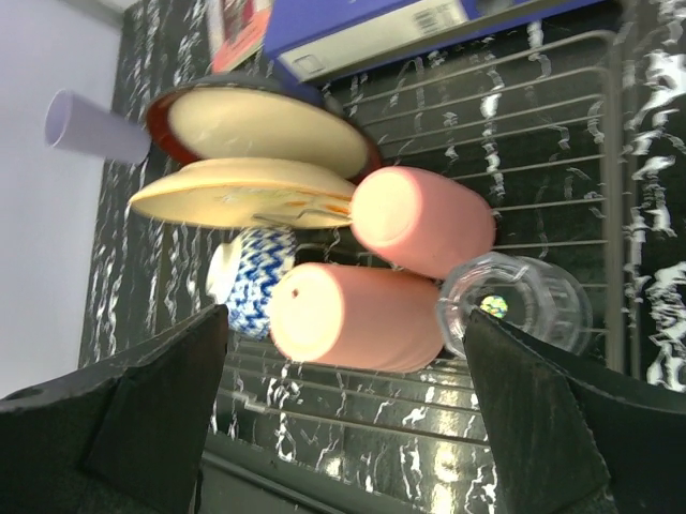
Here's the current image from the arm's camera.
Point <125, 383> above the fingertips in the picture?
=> nope
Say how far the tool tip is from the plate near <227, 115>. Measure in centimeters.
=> 23.2cm
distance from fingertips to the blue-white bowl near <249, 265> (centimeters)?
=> 23.7cm
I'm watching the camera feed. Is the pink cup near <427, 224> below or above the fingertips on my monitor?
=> above
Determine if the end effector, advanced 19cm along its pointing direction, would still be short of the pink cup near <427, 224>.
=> nope
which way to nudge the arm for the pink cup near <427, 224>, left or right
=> right
